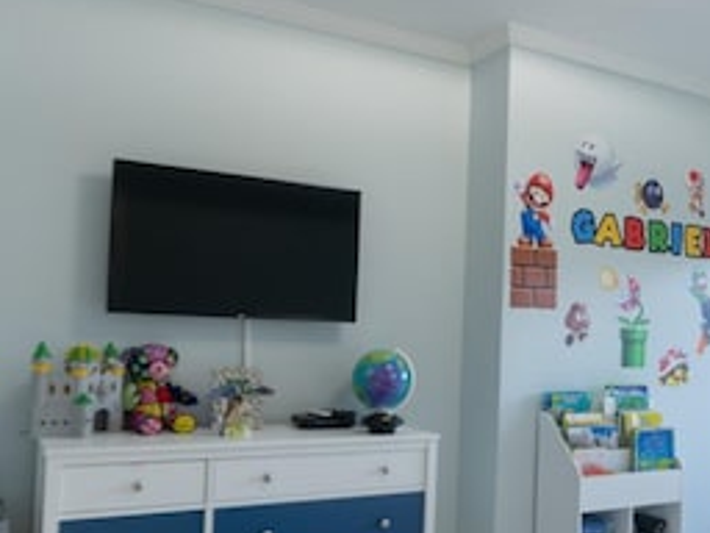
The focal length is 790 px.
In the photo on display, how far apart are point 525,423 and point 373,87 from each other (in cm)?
161

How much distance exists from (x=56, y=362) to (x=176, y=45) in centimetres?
125

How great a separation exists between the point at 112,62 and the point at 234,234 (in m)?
0.75

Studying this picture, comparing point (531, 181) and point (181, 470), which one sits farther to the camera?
point (531, 181)

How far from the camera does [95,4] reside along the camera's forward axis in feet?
10.3

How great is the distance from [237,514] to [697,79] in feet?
9.77

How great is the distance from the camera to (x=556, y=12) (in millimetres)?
3208

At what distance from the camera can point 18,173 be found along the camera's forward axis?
2998 millimetres

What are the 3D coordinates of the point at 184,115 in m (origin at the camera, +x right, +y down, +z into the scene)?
(-0.62, -0.57, 3.23)

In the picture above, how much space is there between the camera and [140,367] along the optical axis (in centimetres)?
298

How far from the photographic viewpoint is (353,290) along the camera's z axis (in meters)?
3.29

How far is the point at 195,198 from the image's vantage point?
3.10 m

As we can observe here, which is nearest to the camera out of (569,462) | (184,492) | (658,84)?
(184,492)

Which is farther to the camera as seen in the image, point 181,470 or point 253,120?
point 253,120

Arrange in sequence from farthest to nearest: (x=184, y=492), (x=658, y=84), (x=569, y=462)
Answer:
(x=658, y=84) > (x=569, y=462) > (x=184, y=492)

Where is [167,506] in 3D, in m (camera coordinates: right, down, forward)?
(-0.57, 0.77, 2.61)

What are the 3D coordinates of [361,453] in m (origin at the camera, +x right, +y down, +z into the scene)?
(0.04, 0.68, 2.88)

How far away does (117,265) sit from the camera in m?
2.98

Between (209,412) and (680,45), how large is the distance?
255cm

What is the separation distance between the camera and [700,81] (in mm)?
3847

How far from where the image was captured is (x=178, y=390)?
3.03 metres

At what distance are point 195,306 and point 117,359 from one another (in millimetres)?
320
